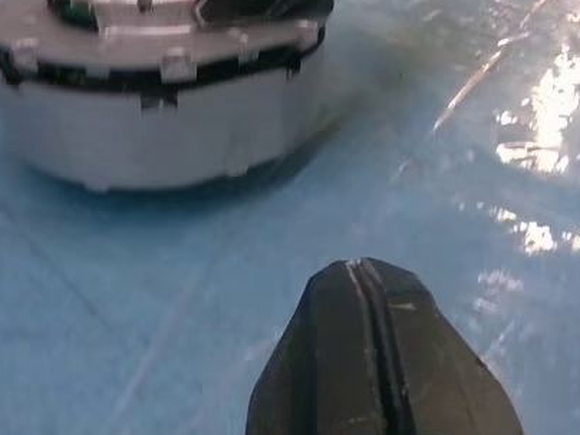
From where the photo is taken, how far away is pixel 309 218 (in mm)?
154

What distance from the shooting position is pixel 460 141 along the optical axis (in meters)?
0.19

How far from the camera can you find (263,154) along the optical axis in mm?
141

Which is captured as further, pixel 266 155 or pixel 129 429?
pixel 266 155

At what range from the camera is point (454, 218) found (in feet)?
0.52

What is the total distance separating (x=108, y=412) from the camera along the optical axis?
10.7 cm

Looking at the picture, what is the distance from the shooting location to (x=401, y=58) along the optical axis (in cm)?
23.4

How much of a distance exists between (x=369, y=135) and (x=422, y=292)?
115 millimetres

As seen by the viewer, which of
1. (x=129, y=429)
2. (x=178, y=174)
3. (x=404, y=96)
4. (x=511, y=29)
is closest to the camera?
(x=129, y=429)

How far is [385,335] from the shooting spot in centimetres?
7.1

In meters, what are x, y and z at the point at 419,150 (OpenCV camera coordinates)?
(0.042, -0.022, 0.183)

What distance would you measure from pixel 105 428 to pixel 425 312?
0.219 ft

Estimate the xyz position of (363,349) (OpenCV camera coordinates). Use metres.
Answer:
(0.009, 0.016, 0.068)

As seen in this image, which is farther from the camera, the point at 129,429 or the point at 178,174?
the point at 178,174

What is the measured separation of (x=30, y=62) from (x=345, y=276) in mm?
87

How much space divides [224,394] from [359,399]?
2.18 inches

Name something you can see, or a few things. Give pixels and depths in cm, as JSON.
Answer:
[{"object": "housing", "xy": [144, 138], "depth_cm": 12.4}]

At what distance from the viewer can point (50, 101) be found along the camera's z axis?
124 mm
